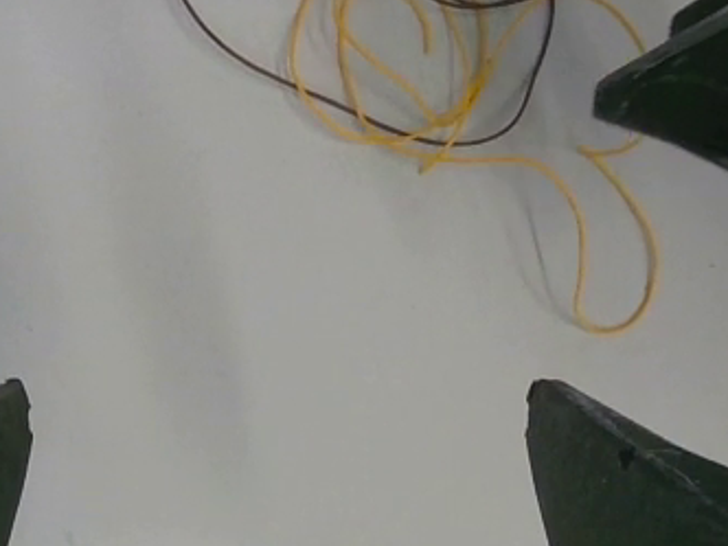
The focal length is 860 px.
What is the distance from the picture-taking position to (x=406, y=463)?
0.354m

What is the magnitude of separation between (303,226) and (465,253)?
0.073 m

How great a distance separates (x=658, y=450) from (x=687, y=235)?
1.084ft

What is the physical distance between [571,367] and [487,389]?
4.2 centimetres

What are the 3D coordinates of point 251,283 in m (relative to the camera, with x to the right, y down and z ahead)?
(-0.045, 0.004, 0.338)

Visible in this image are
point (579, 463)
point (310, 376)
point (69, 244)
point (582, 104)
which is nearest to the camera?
point (579, 463)

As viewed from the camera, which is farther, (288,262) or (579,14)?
(579,14)

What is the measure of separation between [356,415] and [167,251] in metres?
0.101

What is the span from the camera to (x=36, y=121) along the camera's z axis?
1.029 feet

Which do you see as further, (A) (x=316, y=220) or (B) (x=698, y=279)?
(B) (x=698, y=279)

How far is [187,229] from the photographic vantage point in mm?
331

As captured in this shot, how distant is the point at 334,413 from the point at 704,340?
0.186m

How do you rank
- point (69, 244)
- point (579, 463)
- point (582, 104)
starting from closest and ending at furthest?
point (579, 463)
point (69, 244)
point (582, 104)

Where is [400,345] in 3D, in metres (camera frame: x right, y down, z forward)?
(0.014, 0.030, 0.358)

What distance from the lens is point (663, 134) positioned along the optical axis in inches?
11.19

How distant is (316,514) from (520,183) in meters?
0.169

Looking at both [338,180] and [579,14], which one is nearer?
[338,180]

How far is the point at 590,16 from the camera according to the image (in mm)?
411

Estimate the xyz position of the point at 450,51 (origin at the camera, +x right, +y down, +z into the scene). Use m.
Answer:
(0.037, -0.097, 0.382)

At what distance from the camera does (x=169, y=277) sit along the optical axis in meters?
0.326

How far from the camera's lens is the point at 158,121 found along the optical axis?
33.1cm

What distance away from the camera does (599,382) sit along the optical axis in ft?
1.284

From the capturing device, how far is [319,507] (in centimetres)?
33.8
